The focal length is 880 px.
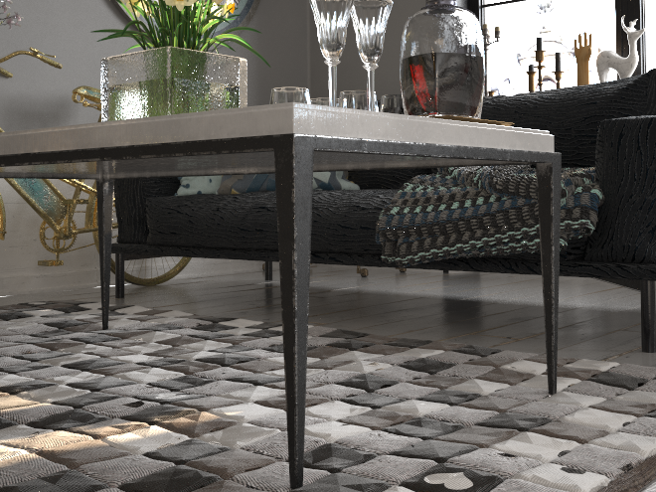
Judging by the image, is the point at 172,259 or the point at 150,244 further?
the point at 172,259

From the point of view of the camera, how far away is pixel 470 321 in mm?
2726

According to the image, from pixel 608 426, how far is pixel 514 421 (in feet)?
0.49

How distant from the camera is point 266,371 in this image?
1949 mm

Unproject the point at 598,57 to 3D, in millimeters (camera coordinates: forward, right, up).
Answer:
(3943, 1250, 869)

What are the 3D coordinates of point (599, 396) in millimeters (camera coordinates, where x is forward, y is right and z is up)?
(1632, 504, -278)

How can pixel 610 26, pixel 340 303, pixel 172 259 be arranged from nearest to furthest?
pixel 340 303
pixel 172 259
pixel 610 26

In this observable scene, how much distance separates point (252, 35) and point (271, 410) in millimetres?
3499

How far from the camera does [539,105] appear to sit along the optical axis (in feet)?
9.46

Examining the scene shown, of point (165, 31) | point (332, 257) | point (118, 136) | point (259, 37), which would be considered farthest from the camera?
point (259, 37)

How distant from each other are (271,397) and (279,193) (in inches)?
26.2

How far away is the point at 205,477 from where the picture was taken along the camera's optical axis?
118 cm

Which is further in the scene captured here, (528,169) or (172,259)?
(172,259)

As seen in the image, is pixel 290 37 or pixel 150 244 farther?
pixel 290 37

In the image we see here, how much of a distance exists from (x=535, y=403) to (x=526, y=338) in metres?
0.86

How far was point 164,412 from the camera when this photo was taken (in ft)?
5.05

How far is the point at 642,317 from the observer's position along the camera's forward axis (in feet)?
7.04

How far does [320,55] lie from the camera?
500 cm

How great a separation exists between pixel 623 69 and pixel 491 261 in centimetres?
193

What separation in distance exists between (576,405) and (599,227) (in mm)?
805

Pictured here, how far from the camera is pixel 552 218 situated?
5.33ft

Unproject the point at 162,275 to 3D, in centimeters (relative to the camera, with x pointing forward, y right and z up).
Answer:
(410, -75, -13)

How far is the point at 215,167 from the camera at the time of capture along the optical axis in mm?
1976
